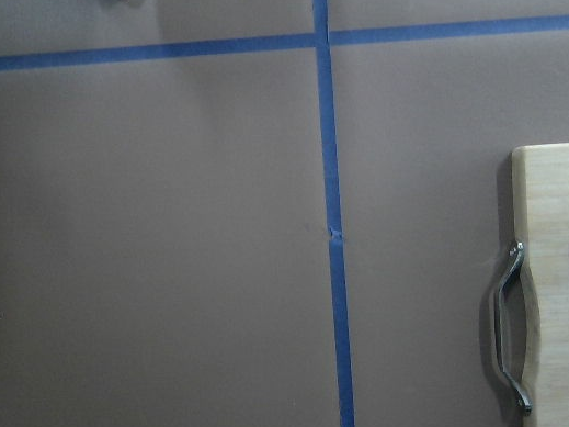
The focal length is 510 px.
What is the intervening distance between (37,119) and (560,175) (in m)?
0.348

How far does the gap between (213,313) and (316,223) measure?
3.70 inches

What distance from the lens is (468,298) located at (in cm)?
35.0

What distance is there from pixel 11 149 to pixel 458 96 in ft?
1.002

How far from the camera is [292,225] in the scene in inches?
13.71

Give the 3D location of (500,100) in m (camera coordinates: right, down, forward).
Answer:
(0.145, -0.076, 0.351)

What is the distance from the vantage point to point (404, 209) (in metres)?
0.349

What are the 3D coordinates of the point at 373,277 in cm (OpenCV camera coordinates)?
(6.1, 4.4, 34.9)

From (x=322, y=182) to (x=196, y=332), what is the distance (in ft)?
0.440

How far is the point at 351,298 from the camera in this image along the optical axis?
0.349 meters

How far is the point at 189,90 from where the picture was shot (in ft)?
1.139

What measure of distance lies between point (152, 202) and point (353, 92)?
0.508 ft

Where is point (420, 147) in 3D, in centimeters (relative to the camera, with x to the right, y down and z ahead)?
(9.2, -4.4, 35.0)

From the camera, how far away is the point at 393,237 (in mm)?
349

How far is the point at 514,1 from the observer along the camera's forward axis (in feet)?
1.152

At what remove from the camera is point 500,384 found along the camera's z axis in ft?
1.147

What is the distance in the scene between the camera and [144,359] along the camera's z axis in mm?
346

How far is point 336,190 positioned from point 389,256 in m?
0.058
